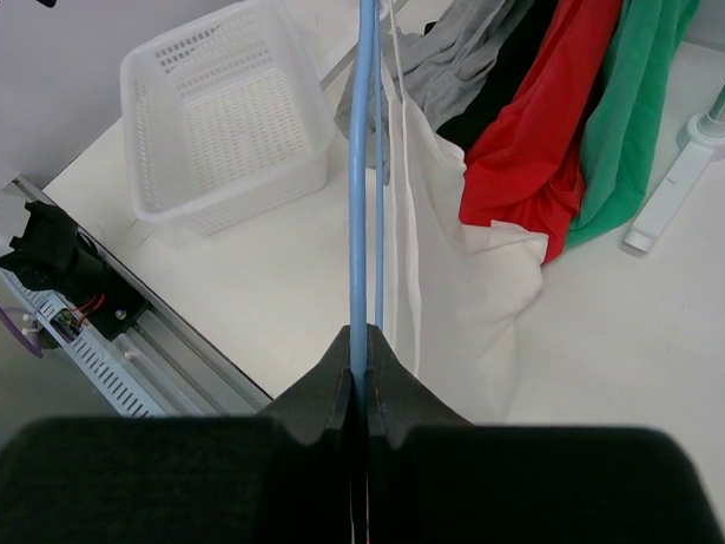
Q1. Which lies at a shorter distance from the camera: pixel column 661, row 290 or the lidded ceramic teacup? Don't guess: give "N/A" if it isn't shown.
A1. N/A

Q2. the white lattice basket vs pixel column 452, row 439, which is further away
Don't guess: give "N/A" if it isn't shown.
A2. the white lattice basket

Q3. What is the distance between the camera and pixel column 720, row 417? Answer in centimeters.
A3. 42.5 centimetres

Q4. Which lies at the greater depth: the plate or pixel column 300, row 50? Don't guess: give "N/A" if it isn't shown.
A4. N/A

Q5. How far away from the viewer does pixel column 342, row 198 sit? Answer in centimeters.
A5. 62.4 centimetres

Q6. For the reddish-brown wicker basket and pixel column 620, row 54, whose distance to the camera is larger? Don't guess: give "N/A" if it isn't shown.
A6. N/A

